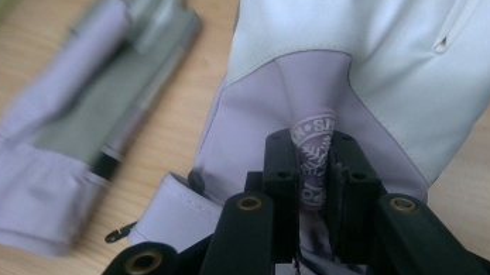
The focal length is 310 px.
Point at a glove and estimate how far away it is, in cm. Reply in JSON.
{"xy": [50, 154], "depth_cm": 21.1}
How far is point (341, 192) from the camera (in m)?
0.079
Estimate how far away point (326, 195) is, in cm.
9.6
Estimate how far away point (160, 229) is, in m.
0.129
